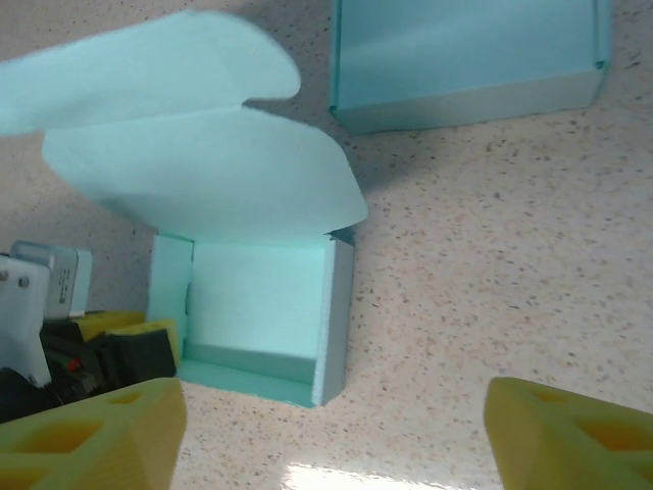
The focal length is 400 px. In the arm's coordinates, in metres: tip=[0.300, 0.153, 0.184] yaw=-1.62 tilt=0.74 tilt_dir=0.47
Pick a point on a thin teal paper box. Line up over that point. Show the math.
Thin teal paper box: pixel (246, 189)
Spot straight below the gripper: (447, 345)
Offset right in the image ≈ -0.093 m
Offset up in the image ≈ 0.091 m
Image right, in the arm's axes = (cos(yaw), sin(yaw)) = (cos(-1.62), sin(-1.62)) = (-0.049, -0.999)
Image up, in the arm's axes = (-sin(yaw), cos(yaw)) = (0.999, -0.049)
Move = offset right × image right + offset up × image up = -0.093 × (-0.049, -0.999) + 0.091 × (0.999, -0.049) = (0.095, 0.088) m
Goal = tip + move = (0.300, 0.153) + (0.095, 0.088) = (0.395, 0.241) m
Length of the move = √(0.095² + 0.088²) = 0.129 m
Lined up before moving (within 0.02 m)? 0.129 ≥ 0.02, so no
